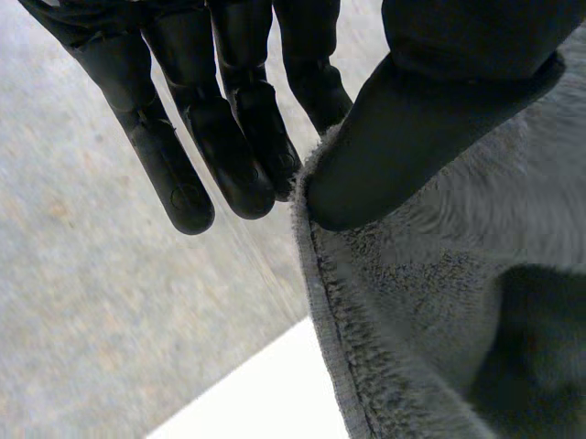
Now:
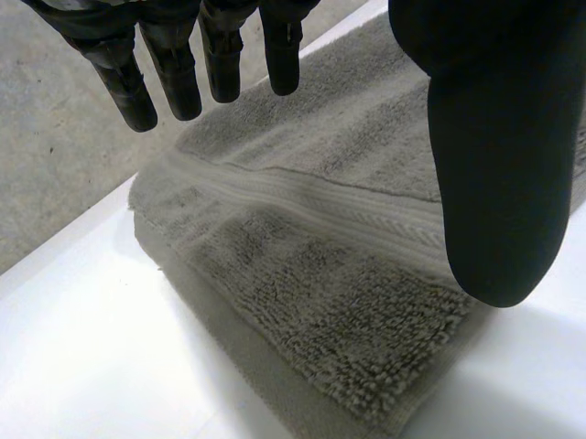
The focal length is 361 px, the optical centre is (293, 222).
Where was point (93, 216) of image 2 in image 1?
[199, 415]
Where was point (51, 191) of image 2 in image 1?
[170, 382]
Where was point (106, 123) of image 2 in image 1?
[223, 323]
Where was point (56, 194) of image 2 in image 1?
[173, 385]
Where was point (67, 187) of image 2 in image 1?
[182, 379]
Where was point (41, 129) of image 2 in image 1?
[173, 330]
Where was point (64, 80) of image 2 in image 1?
[197, 290]
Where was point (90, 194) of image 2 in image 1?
[199, 386]
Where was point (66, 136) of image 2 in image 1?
[190, 335]
